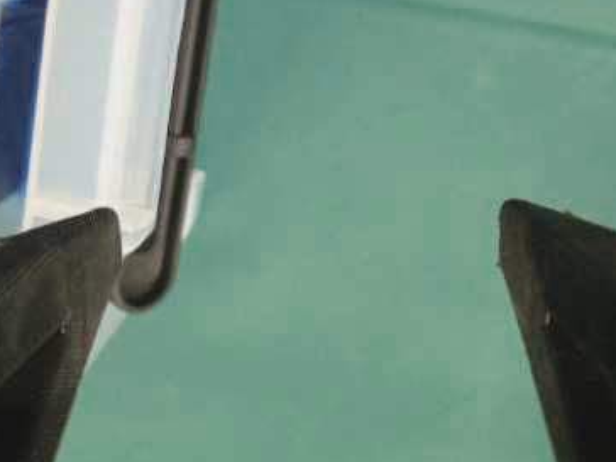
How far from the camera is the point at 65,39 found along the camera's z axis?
0.225 metres

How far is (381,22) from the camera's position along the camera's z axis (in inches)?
14.98

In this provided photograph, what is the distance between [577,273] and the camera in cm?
12.8

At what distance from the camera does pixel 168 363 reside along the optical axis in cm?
42.2

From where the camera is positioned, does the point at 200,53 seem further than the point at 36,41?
No

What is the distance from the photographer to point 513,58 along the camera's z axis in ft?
1.242

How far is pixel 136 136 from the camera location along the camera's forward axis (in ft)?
0.769

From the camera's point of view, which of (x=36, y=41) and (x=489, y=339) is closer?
(x=36, y=41)

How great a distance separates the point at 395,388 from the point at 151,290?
139 mm

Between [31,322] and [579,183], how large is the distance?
289mm

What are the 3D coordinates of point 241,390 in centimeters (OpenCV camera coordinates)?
(-2.5, 6.1, 42.2)

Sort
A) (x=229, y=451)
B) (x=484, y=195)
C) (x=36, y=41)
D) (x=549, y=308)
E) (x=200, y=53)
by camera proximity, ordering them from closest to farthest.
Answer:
(x=549, y=308) < (x=200, y=53) < (x=36, y=41) < (x=484, y=195) < (x=229, y=451)

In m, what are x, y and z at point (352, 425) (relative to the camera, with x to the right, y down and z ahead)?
(0.017, 0.074, 0.421)

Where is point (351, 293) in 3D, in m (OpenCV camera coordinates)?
(0.016, 0.023, 0.407)

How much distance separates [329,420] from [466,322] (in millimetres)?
65

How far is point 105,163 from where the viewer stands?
23.3 centimetres

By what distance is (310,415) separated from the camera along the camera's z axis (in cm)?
42.1

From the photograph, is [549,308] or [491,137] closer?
[549,308]

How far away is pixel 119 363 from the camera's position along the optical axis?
424 millimetres

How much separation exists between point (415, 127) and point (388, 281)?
0.058 meters

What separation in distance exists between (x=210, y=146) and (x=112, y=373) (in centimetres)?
9.8

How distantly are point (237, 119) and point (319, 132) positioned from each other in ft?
0.098

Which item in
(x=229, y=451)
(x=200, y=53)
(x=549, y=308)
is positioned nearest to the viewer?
(x=549, y=308)
